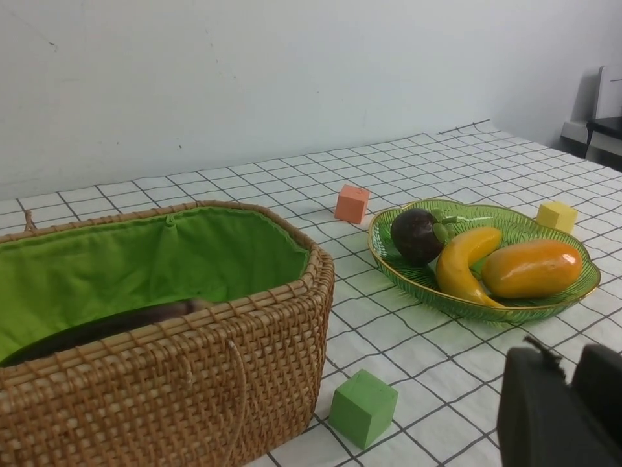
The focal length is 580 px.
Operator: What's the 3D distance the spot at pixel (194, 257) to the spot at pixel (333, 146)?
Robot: 64.8 cm
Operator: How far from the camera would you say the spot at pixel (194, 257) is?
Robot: 49.4 cm
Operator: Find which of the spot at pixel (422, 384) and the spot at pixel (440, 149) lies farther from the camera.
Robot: the spot at pixel (440, 149)
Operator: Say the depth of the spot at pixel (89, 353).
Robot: 30.8 cm
